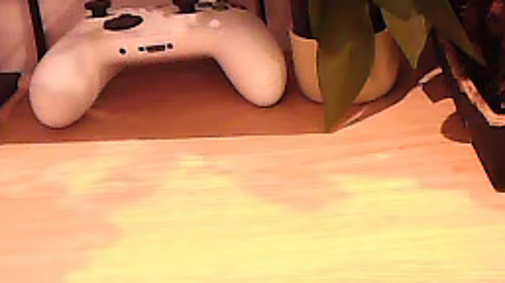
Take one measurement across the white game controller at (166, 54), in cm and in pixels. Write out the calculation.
True span: about 14.6 cm
Edges: (36, 68), (275, 43)
Span in the image = sqrt((275 - 36)^2 + (68 - 43)^2) = 240 px
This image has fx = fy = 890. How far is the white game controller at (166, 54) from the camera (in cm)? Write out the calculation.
Depth = focal length * true span / span in the image = 890 * 14.6 / 240 = 54.1 cm
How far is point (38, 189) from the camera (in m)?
0.490
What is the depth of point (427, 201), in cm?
44.5
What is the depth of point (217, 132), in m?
0.531
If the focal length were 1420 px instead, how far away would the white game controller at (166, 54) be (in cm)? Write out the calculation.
Depth = focal length * true span / span in the image = 1420 * 14.6 / 240 = 86.4 cm
